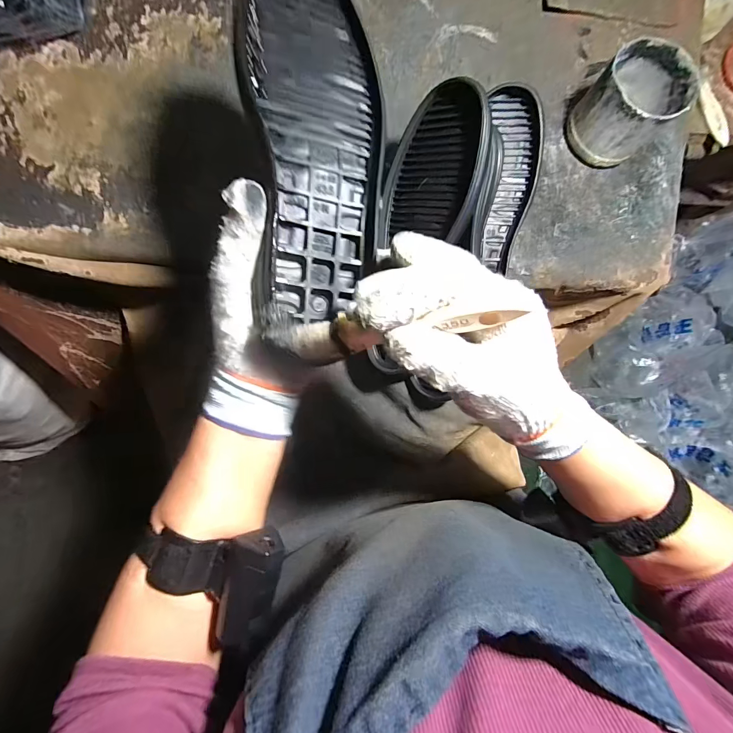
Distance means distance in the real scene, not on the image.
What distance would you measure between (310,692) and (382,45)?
0.631 meters

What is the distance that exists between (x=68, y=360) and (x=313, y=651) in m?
0.603

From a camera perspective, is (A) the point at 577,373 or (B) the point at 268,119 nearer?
(B) the point at 268,119

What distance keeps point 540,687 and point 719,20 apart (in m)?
0.801

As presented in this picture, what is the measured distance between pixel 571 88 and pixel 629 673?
0.599 m

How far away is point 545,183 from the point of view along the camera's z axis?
1.490ft

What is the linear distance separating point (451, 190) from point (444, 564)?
341 mm

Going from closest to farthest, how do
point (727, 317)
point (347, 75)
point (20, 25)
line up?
1. point (347, 75)
2. point (20, 25)
3. point (727, 317)

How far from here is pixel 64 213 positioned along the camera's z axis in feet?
1.366

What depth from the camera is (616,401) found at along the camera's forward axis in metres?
0.968

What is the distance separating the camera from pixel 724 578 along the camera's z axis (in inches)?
9.70

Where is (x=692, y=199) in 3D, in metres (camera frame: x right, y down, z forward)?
(0.687, -0.352, 0.774)

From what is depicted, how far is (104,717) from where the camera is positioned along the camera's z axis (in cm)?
20.7

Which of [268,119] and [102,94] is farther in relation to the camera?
[102,94]

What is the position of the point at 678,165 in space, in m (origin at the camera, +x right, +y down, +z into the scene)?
(0.405, -0.260, 0.477)

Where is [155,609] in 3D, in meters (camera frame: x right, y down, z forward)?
(-0.140, 0.161, 0.244)

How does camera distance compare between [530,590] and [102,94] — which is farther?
[102,94]

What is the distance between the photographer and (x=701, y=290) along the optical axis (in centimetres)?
93.4

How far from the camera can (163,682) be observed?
23.0 centimetres

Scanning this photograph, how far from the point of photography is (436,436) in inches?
17.43

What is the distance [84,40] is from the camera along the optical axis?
0.437 metres

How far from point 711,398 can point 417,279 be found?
1154mm

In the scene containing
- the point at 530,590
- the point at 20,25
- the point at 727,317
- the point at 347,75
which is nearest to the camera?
the point at 530,590
